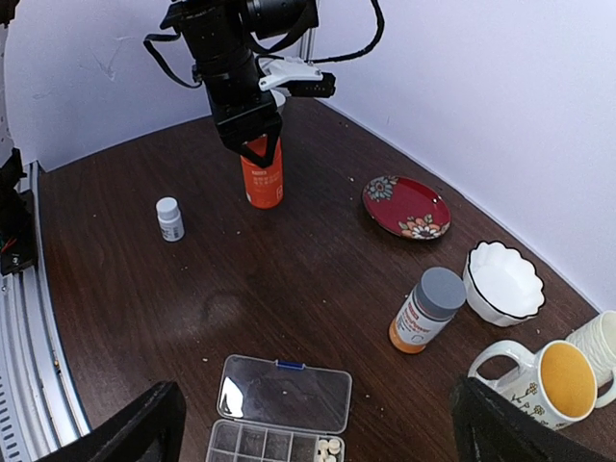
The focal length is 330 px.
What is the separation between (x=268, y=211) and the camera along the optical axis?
1.652ft

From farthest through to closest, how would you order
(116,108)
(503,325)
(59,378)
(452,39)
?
(116,108), (452,39), (503,325), (59,378)

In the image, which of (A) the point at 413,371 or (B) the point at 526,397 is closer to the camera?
(B) the point at 526,397

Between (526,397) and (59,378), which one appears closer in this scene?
(526,397)

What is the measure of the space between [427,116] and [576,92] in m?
0.315

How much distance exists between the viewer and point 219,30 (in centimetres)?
24.5

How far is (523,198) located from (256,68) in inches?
20.52

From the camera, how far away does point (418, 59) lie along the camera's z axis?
591mm

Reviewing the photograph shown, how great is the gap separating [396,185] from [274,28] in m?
0.384

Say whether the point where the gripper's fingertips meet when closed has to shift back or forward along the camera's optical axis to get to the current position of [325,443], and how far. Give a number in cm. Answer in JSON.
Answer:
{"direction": "forward", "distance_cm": 18.0}

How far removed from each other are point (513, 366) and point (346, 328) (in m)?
0.239

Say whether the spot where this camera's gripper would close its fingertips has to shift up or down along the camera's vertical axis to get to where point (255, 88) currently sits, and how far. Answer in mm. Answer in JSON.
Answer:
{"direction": "up", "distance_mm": 199}

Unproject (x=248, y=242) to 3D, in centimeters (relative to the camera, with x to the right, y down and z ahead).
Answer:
(-9.0, 1.9, 45.5)

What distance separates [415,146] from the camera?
690 millimetres

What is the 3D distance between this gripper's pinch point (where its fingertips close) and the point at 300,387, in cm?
25.0

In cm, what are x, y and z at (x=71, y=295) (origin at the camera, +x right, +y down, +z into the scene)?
(-31.9, 8.8, 34.6)

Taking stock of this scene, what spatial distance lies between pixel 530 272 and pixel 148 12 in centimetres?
84.6

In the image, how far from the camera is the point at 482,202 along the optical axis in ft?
1.982

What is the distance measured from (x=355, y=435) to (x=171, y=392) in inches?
10.62

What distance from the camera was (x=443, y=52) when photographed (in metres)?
0.542

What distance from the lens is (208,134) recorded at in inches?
25.52

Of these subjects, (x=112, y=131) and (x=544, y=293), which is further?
(x=112, y=131)

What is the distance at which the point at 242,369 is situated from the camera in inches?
12.44

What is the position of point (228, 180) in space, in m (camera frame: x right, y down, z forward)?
(-0.144, -0.083, 0.545)

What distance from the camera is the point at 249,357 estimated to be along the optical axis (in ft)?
1.006

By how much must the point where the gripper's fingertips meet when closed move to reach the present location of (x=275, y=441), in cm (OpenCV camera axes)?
(-3.7, 15.0, 17.6)

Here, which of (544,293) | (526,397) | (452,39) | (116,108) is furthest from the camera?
(116,108)
